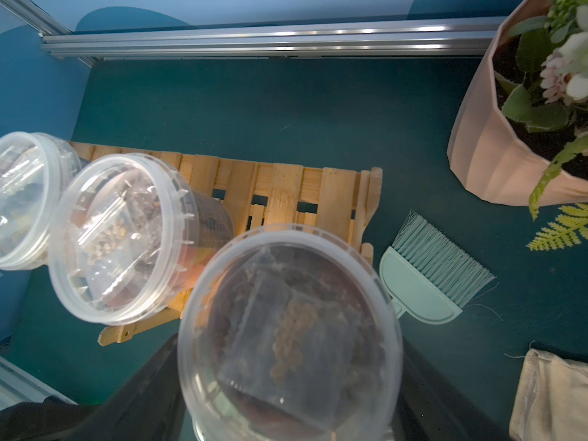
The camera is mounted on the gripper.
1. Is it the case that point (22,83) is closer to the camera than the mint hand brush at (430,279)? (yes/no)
No.
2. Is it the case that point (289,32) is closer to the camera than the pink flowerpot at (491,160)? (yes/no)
No.
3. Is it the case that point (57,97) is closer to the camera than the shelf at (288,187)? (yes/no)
No.
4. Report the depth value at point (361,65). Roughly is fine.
44 centimeters.
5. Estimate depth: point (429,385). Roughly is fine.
7 centimeters.
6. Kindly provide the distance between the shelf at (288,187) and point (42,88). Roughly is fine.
76 centimeters.
